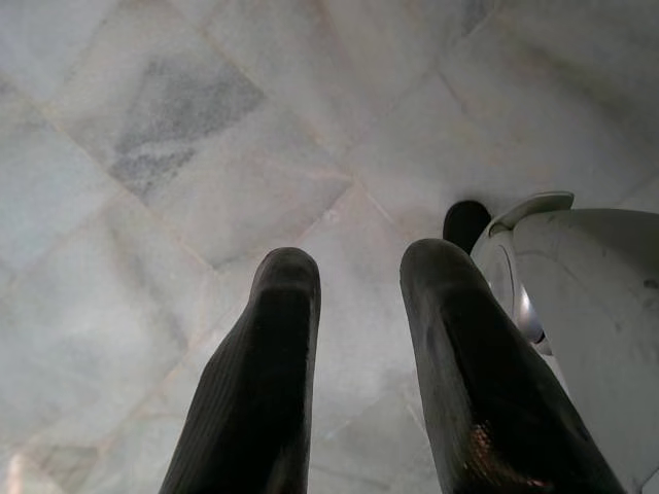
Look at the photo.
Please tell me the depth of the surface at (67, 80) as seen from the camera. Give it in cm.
Roughly 62.8cm
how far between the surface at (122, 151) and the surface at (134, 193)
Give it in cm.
Roughly 6.6cm
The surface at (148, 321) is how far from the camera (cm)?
Roughly 65.8cm
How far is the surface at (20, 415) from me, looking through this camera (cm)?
Roughly 69.0cm
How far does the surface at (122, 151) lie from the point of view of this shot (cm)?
Roughly 63.3cm
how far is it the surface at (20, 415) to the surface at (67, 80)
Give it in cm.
Roughly 54.6cm
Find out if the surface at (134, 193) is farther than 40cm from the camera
Yep
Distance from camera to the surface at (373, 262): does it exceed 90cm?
Nope
